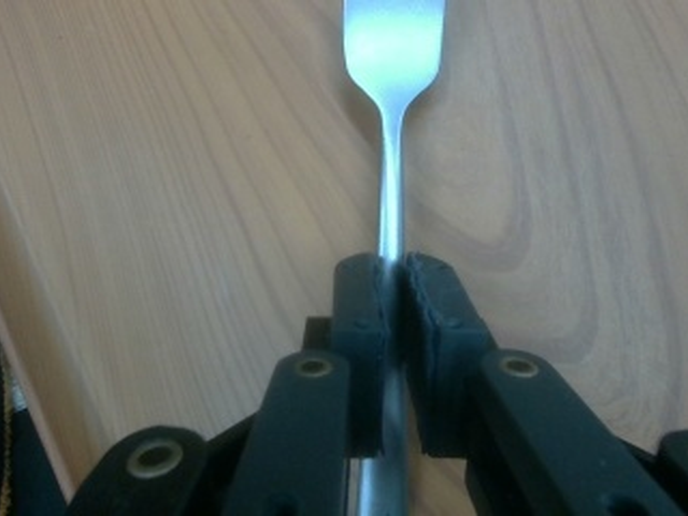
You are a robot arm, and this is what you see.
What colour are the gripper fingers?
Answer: Black
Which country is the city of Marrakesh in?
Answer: Morocco
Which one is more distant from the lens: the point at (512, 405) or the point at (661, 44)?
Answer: the point at (661, 44)
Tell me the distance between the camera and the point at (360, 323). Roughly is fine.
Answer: 73 millimeters
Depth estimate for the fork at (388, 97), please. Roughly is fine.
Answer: 94 millimeters
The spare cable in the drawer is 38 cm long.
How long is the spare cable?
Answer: The spare cable is 38 cm long.
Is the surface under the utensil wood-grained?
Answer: Yes, it has a visible wood grain.
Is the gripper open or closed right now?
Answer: It's closed on the utensil's handle.
